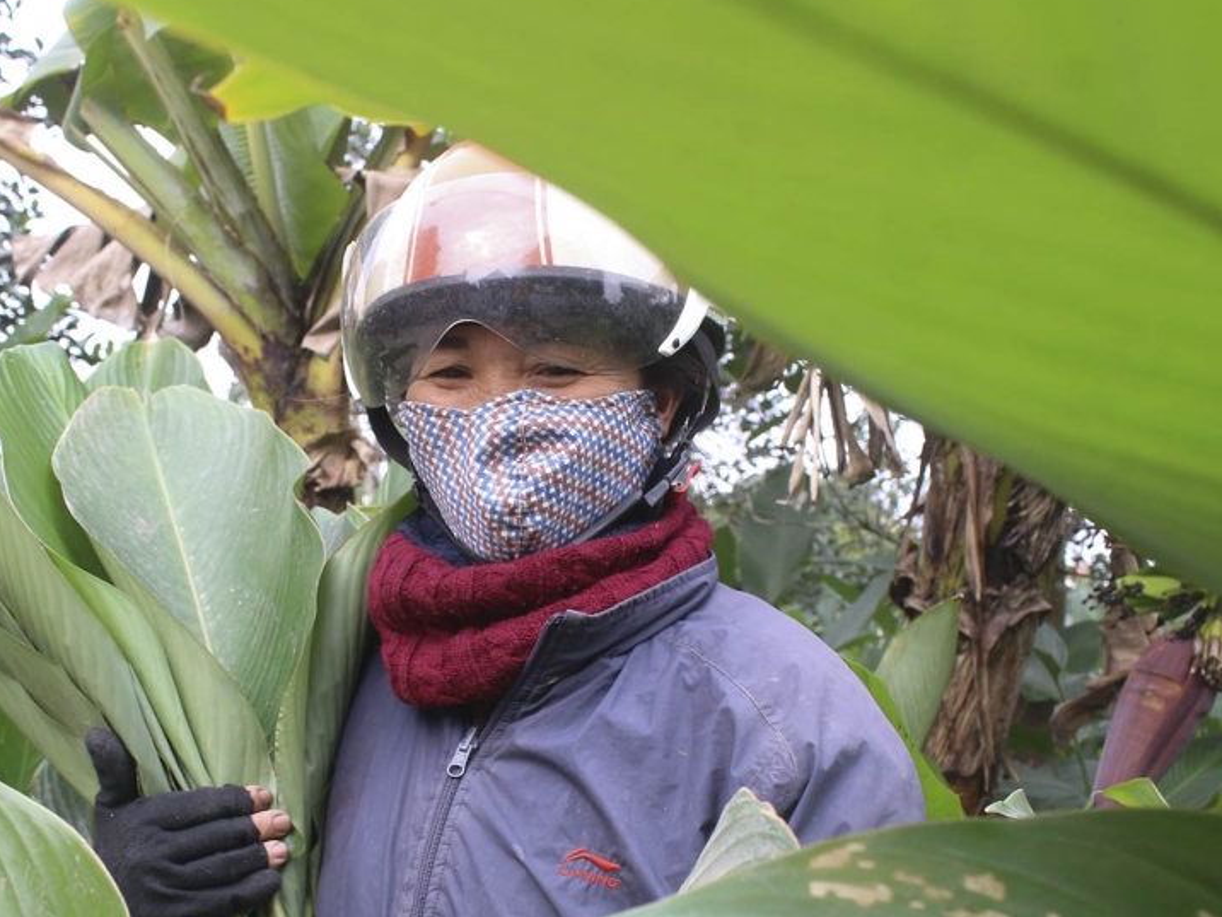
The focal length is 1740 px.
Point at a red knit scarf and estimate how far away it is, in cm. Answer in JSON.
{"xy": [509, 605], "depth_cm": 121.7}
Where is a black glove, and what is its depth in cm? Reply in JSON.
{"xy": [181, 847], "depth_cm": 98.8}
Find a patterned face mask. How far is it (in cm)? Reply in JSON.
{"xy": [529, 465], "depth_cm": 128.6}
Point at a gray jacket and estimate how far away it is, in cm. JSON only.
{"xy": [594, 770], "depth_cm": 114.9}
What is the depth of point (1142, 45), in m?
0.399
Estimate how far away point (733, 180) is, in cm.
40.5
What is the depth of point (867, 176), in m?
0.407
